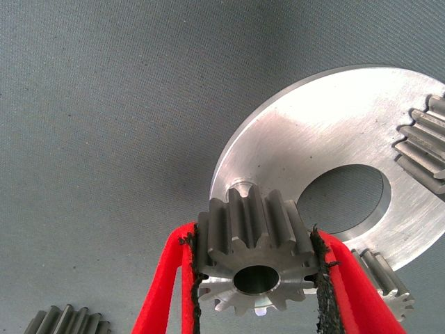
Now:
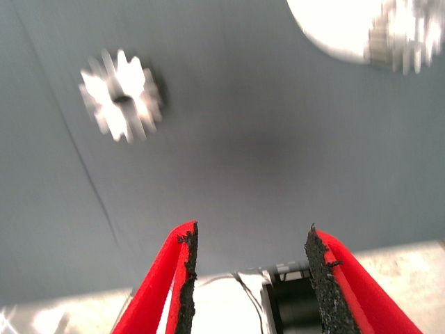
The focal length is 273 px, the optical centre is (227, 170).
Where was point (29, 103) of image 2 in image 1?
out of view
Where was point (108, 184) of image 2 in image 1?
out of view
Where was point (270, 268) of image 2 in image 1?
out of view
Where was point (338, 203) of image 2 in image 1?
out of view
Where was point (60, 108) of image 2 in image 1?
out of view
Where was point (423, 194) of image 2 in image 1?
out of view
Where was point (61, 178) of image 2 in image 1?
out of view
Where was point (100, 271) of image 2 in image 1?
out of view
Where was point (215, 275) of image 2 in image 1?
out of view
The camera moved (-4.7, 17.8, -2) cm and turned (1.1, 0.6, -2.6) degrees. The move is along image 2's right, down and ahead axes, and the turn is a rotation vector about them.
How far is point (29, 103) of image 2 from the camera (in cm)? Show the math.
Same point in image 1: out of view, so can't triangulate
Depth by eye ≈ 20.1 cm
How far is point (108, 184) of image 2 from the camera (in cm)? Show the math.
Same point in image 1: out of view, so can't triangulate
Depth by eye ≈ 23.9 cm
